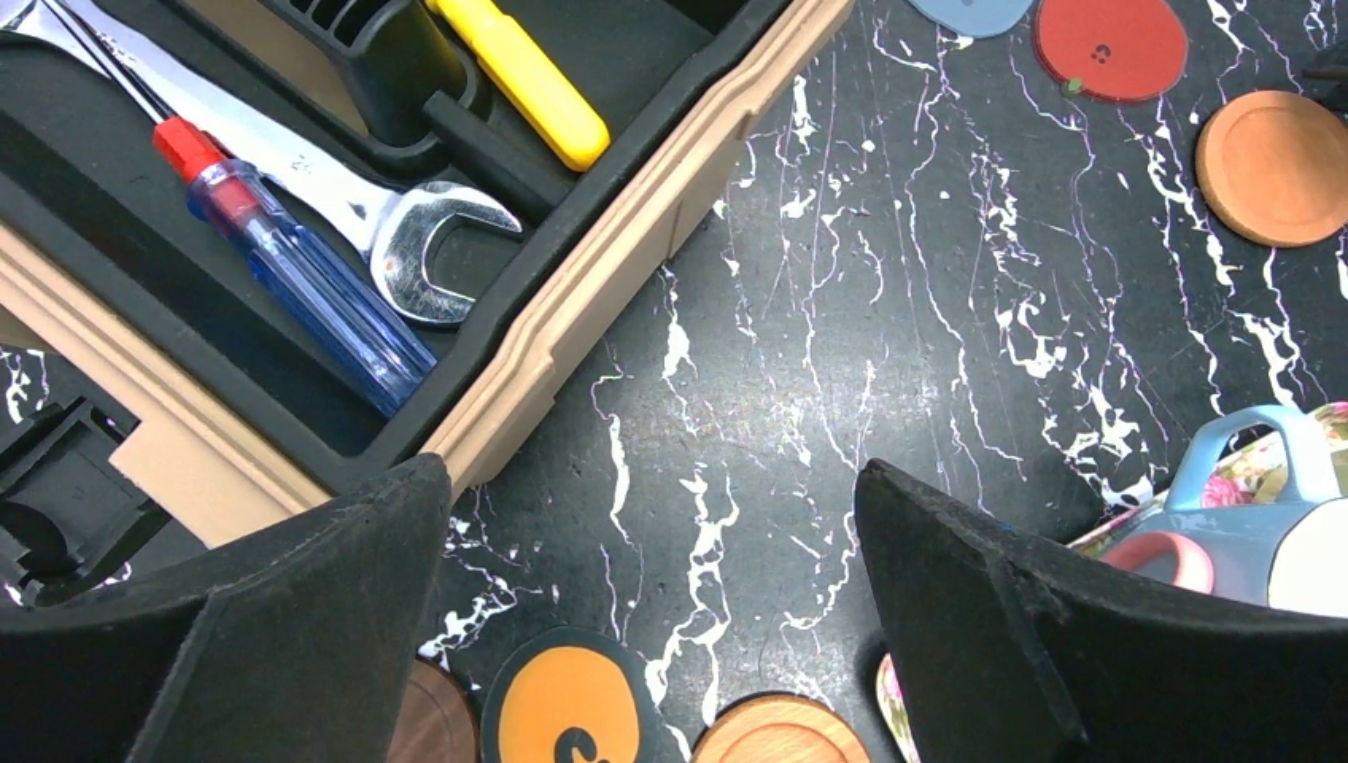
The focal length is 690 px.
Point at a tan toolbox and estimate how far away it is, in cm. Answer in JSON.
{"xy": [199, 460], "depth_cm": 16.4}
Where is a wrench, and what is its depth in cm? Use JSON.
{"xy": [390, 221], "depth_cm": 21.5}
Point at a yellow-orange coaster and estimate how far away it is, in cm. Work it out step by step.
Location: (568, 714)
Opposite edges: (488, 695), (649, 695)
Size in pixels = 649 - 488 = 161 px
Real size ≈ 7.6 cm
Distance from the camera = focal length * real size / size in pixels = 690 * 7.6 / 161 = 32.6 cm
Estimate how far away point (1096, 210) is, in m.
0.37
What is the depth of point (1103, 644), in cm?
6.8
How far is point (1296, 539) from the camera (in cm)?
23.4
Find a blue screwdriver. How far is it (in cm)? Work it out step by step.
Location: (385, 361)
Opposite edges: (204, 220), (257, 171)
Size in pixels = sqrt((257 - 204)^2 + (220 - 171)^2) = 72 px
Real size ≈ 2.2 cm
Distance from the camera = focal length * real size / size in pixels = 690 * 2.2 / 72 = 21.1 cm
